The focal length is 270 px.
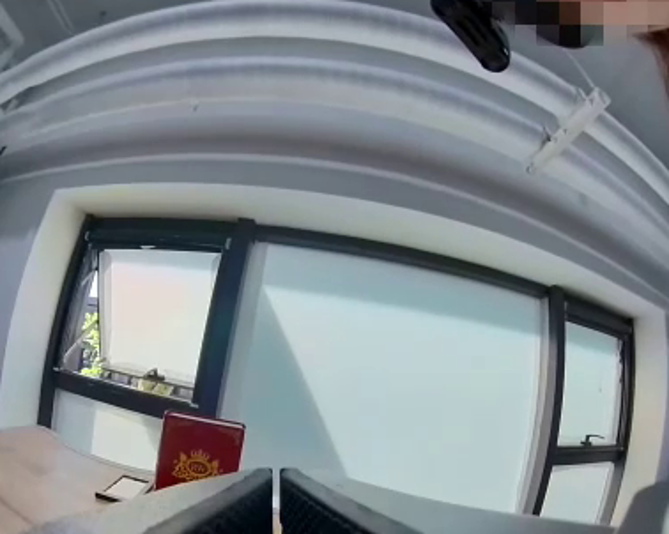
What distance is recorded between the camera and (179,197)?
1037 mm

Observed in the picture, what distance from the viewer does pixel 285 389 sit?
3.360ft

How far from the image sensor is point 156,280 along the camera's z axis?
1220mm

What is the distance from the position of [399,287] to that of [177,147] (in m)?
1.156

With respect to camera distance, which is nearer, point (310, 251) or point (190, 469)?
point (190, 469)

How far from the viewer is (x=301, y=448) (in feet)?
3.084

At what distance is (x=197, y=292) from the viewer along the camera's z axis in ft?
4.011

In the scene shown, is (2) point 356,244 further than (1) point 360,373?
Yes

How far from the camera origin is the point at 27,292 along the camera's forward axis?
2.356ft

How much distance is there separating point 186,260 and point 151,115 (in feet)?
2.310

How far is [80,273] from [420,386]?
1801 mm

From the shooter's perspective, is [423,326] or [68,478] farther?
[423,326]

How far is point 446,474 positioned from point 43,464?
5.106ft

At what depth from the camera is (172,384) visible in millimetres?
1069

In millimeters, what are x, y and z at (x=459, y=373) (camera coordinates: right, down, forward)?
(597, 462, 1158)

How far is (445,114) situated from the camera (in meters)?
0.855

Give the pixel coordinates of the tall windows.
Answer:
(415, 395)

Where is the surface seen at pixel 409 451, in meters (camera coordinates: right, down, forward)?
(0.370, 0.778, 0.997)
